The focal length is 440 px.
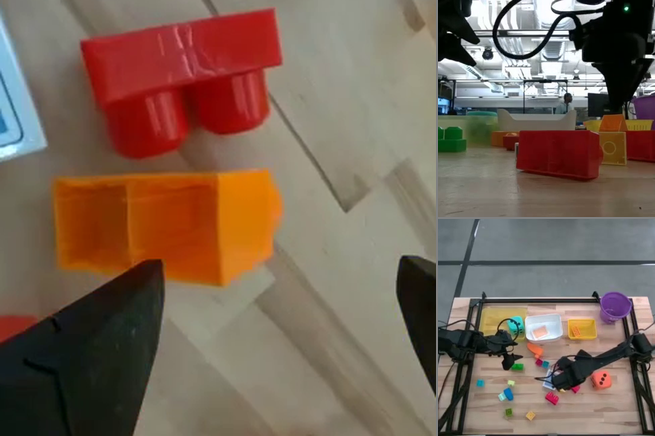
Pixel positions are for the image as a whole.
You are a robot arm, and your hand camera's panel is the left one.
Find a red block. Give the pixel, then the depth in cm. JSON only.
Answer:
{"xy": [179, 66], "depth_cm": 13.6}

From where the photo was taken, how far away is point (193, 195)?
0.124 metres

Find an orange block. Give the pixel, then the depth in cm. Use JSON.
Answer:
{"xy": [165, 224], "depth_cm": 13.1}

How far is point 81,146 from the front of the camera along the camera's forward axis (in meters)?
0.160

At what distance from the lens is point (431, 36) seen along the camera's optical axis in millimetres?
199

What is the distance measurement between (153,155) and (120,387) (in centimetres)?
8.4

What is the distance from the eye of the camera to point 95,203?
0.144 m

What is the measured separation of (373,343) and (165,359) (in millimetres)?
101

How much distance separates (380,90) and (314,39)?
0.129 feet

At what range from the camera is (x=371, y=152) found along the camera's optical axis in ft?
0.644

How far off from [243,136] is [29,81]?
80mm

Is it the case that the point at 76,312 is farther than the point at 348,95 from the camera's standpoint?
No

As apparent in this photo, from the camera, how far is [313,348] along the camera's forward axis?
20.0 centimetres

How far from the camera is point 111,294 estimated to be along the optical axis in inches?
3.37

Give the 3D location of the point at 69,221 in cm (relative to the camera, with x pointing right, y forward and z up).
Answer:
(-4.8, 14.7, -0.1)

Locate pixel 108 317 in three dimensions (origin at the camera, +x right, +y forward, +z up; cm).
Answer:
(-1.8, 7.6, -1.7)

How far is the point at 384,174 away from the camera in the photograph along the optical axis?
0.200m

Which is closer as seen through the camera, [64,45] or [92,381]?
[92,381]

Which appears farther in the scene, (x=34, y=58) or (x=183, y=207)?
(x=34, y=58)
